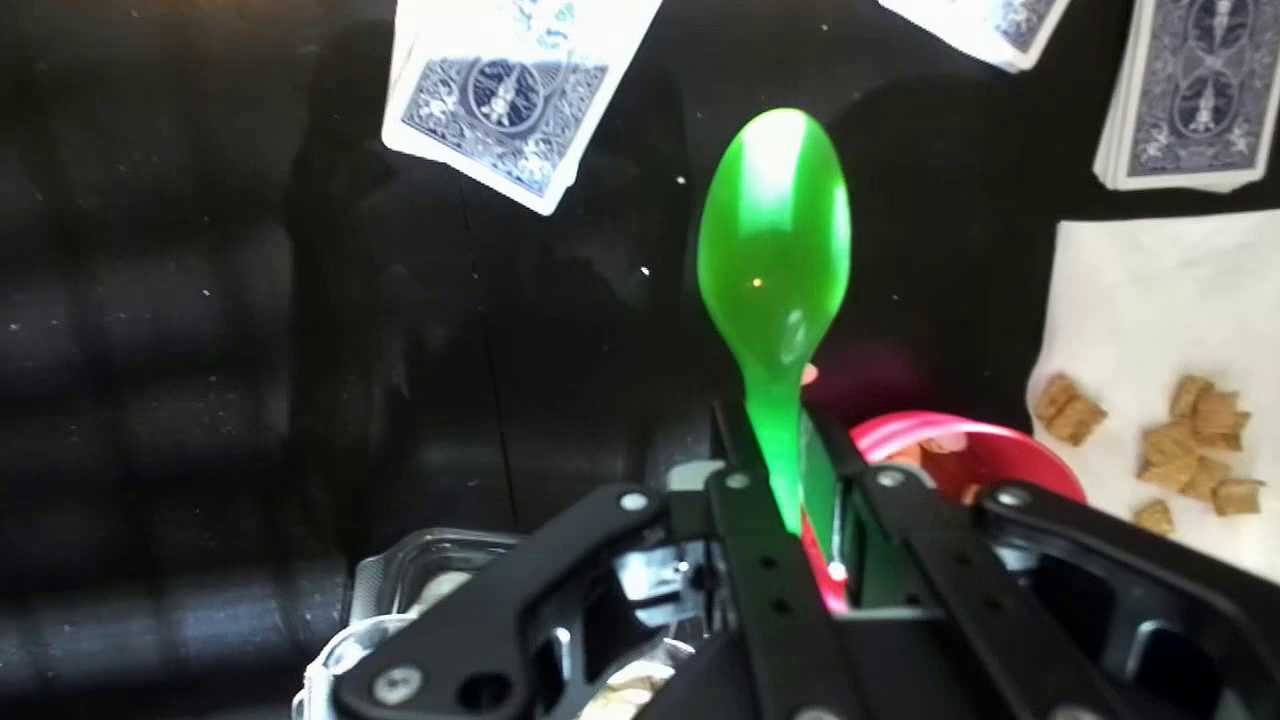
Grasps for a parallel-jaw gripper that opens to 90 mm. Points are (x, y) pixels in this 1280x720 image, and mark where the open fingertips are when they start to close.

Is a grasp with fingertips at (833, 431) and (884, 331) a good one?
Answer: No

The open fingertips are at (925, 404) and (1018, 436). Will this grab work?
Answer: No

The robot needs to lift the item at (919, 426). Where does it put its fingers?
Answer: [[948, 468], [998, 371]]

